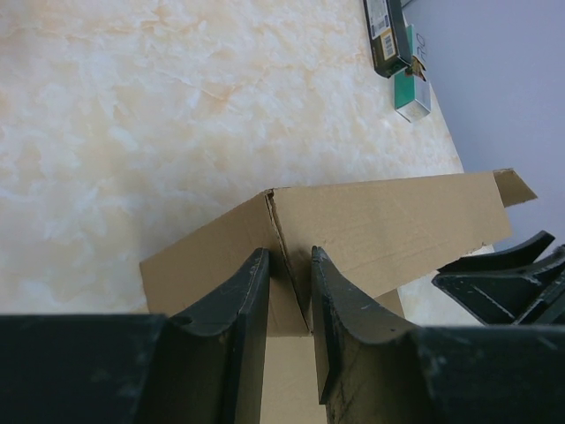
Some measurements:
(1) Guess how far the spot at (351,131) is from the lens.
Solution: 501 mm
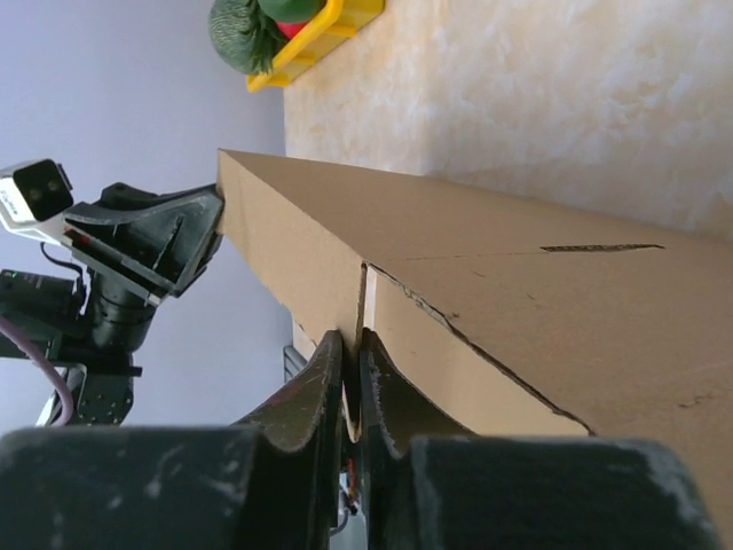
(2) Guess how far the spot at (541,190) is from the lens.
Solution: 289 mm
